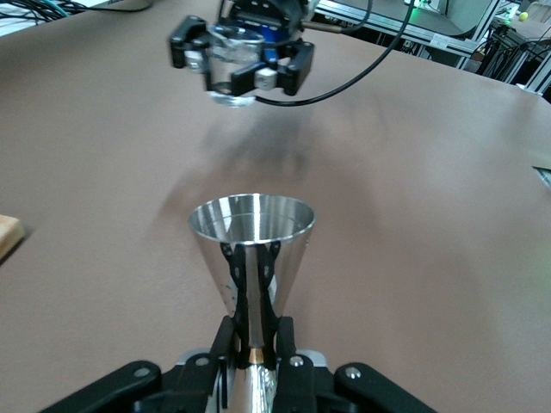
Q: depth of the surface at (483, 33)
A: Maybe 154.2cm.
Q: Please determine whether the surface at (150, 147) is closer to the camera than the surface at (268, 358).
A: No
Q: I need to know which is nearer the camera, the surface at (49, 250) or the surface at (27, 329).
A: It looks like the surface at (27, 329) is nearer.
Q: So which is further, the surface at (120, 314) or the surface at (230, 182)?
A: I'd go with the surface at (230, 182).
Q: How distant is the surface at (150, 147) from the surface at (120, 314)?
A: ~22.2cm
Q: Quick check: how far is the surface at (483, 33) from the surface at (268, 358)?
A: My estimate is 191.6cm.
